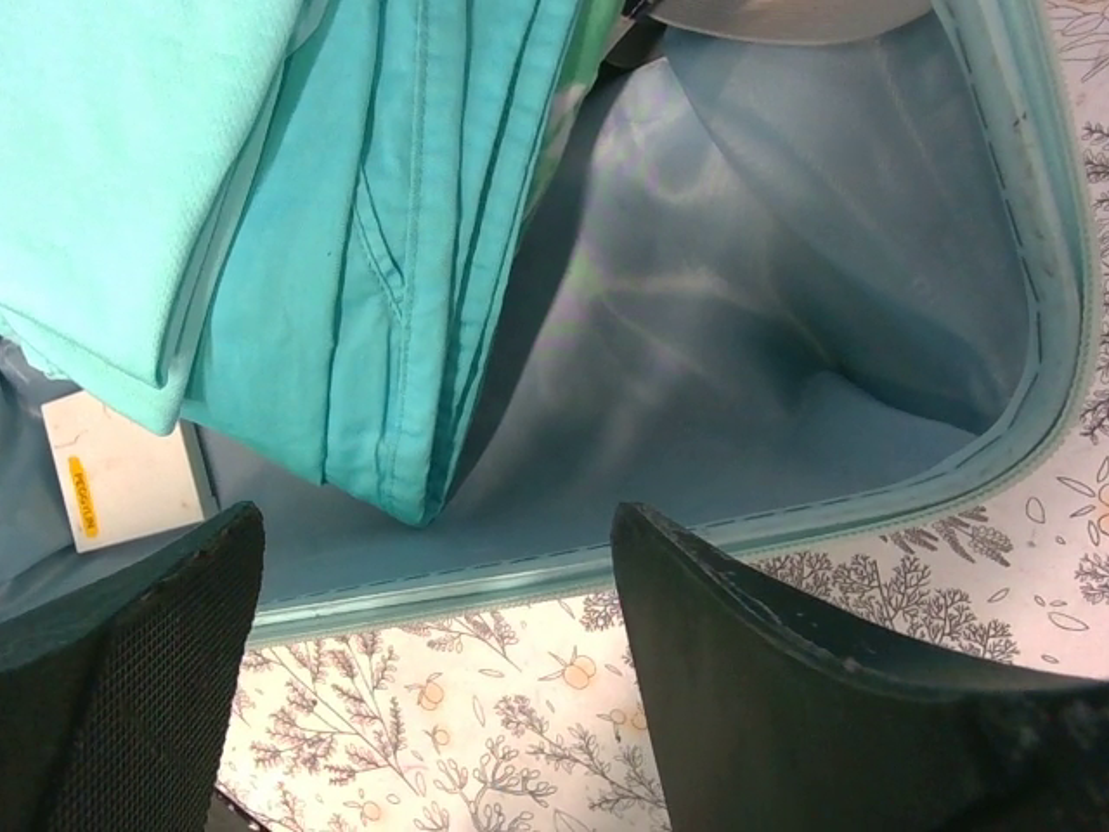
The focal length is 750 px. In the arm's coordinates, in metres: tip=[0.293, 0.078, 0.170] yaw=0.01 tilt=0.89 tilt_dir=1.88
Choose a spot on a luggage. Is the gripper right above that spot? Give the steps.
Luggage: pixel (745, 342)
Spot straight below the gripper: (578, 457)
Gap right in the picture ≈ 0.059 m
Gap up in the picture ≈ 0.042 m
Picture right, in the arm's axes = (cos(yaw), sin(yaw)) = (cos(0.01), sin(0.01)) = (1.000, 0.010)
Picture up, in the arm's axes = (-sin(yaw), cos(yaw)) = (-0.010, 1.000)
Move = gap right · picture right + gap up · picture up = 0.059 · (1.000, 0.010) + 0.042 · (-0.010, 1.000) = (0.059, 0.043) m
Goal = tip + move = (0.293, 0.078) + (0.059, 0.043) = (0.352, 0.121) m
Length of the move = √(0.059² + 0.043²) = 0.073 m
Lined up (within 0.02 m)? 0.073 ≥ 0.02, so no
